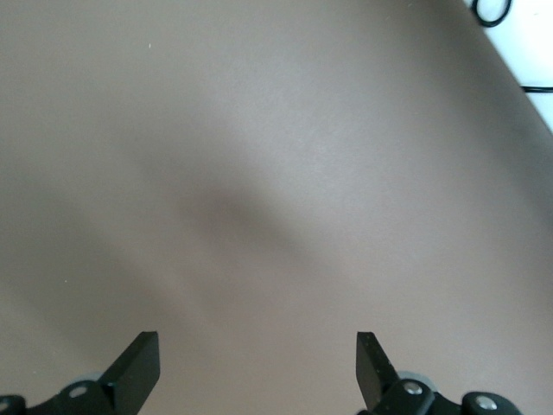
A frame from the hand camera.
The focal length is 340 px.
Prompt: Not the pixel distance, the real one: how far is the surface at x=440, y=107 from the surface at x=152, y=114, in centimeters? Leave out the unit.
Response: 31.7

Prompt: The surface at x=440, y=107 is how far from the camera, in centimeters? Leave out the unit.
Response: 37.0

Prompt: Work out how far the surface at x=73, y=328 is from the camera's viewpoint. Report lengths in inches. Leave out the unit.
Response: 15.8

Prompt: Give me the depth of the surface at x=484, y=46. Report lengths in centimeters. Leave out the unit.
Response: 36.0

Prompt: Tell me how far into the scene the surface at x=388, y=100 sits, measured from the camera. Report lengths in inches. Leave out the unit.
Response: 14.5

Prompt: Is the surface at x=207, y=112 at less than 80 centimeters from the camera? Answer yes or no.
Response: Yes

